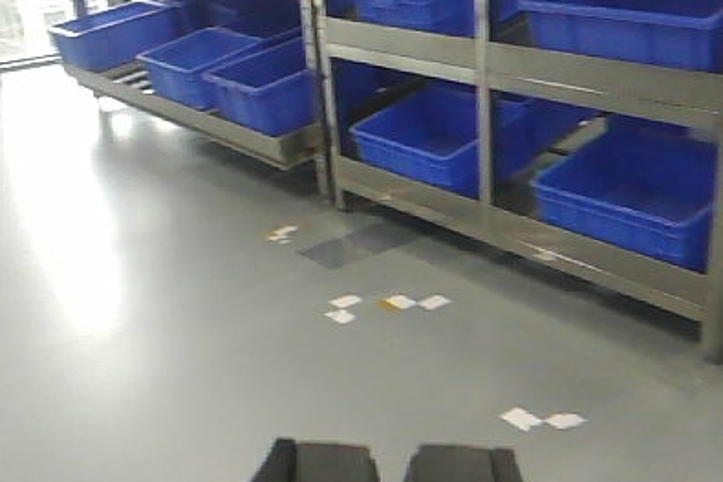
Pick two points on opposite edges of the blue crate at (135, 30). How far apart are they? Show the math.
True size ~ 50.9 cm
Edges: (61, 53), (181, 17)
Size in pixels = sqrt((181 - 61)**2 + (53 - 17)**2) = 125 px
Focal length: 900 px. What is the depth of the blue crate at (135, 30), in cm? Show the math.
Distance from the camera = focal length * true size / size in pixels = 900 * 50.9 / 125 = 366.5 cm
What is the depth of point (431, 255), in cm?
235.7
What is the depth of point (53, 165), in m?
3.24
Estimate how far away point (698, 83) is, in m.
1.68
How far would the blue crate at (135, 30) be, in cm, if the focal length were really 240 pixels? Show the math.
Distance from the camera = focal length * true size / size in pixels = 240 * 50.9 / 125 = 97.7 cm
